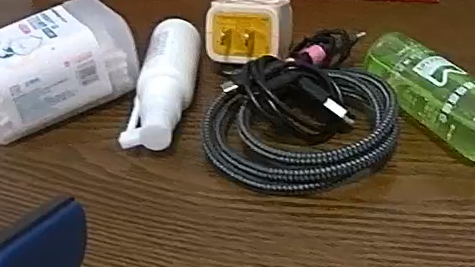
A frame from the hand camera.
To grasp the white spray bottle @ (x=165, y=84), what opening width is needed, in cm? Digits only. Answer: 2.8
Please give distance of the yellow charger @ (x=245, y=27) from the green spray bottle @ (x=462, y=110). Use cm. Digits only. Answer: 12.5
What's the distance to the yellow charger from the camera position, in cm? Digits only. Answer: 32.7
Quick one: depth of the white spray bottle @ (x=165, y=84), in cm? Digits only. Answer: 29.1
